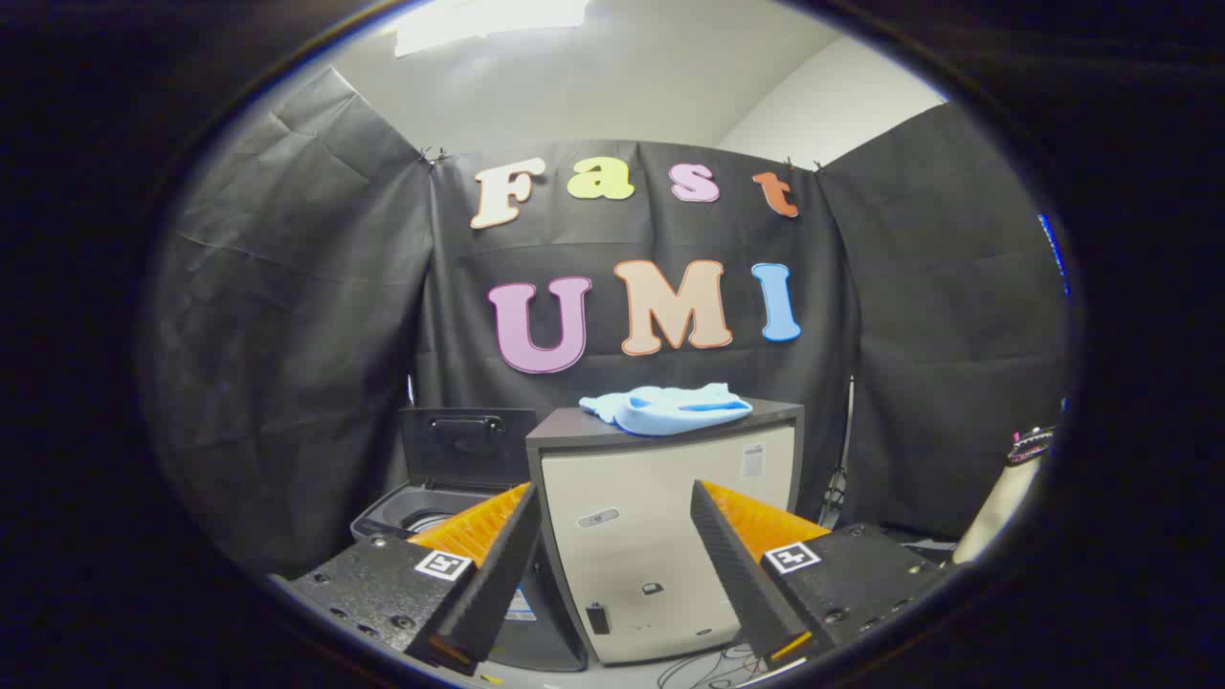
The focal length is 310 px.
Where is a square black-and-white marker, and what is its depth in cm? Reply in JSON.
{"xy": [792, 556], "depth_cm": 6.2}
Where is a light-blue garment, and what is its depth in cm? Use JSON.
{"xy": [648, 410], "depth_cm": 35.1}
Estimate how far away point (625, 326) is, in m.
0.87
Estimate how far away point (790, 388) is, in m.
0.92
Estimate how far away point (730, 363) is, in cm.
90.1
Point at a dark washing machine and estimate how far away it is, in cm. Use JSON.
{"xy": [465, 443], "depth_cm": 61.4}
